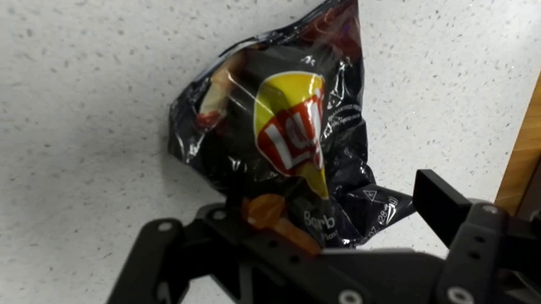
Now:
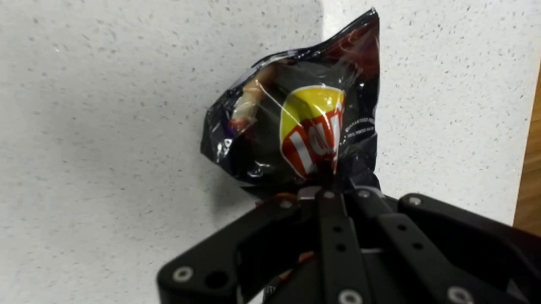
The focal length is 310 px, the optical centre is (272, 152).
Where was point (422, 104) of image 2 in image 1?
[399, 112]
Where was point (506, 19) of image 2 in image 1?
[511, 22]
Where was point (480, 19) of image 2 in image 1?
[484, 16]
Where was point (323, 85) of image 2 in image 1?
moved
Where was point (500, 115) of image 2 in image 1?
[482, 142]
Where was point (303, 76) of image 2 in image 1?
moved
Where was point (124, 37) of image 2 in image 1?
out of view
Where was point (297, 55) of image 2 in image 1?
moved
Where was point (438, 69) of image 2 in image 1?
[426, 71]
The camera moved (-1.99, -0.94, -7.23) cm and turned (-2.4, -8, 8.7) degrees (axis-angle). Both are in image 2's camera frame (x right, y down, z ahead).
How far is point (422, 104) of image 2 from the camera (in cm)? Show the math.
Same point in image 1: (399, 112)
Lens distortion: small
Without the rotation = (399, 112) rotated by (2.4, 8, -8.7) degrees = (445, 72)
Parallax in y = 72 - 104 = -32 px
Pixels from centre = 72 - 152 = -80 px
Depth = (focal length × move down - pixels from centre × move ahead) / parallax = (310 × (-0.94) - (-80) × (-7.23)) / (-32) = (-291.4 - 578.4) / (-32) = -869.8 / (-32) = 27.2 cm
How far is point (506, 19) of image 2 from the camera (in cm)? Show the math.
Same point in image 1: (511, 22)
Lens distortion: small
Without the rotation = (511, 22) rotated by (2.4, 8, -8.7) degrees = (567, -55)
Parallax in y = -55 - 19 = -74 px
Pixels from centre = -55 - 152 = -207 px
Depth = (focal length × move down - pixels from centre × move ahead) / parallax = (310 × (-0.94) - (-207) × (-7.23)) / (-74) = (-291.4 - 1496.61) / (-74) = -1788.01 / (-74) = 24.2 cm
